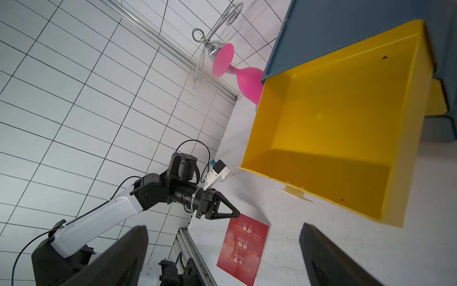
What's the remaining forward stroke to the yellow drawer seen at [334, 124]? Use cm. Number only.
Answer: 14.9
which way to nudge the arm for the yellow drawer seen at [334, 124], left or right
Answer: right
